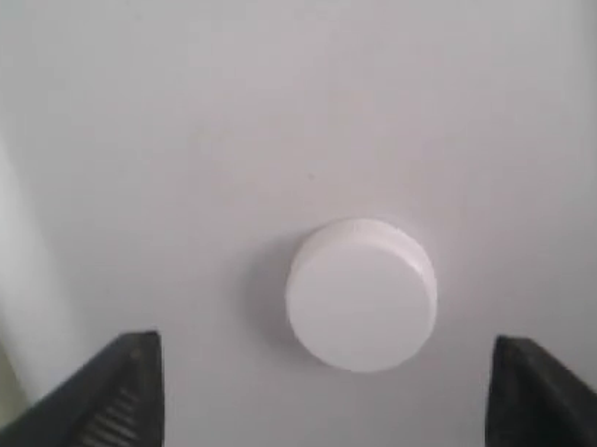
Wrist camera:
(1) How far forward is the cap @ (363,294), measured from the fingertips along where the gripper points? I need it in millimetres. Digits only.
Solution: 60
